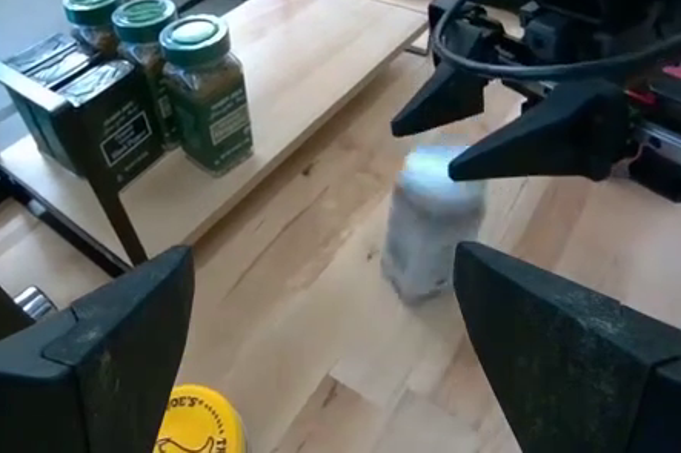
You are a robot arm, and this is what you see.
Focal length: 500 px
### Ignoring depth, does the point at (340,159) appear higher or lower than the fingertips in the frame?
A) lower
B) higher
B

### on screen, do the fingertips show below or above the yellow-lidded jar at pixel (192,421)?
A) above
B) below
A

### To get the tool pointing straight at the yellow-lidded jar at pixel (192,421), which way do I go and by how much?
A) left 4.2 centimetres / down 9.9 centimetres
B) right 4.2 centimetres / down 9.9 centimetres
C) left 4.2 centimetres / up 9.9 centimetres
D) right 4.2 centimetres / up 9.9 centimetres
A

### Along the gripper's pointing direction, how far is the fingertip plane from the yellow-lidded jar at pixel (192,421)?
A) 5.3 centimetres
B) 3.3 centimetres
A

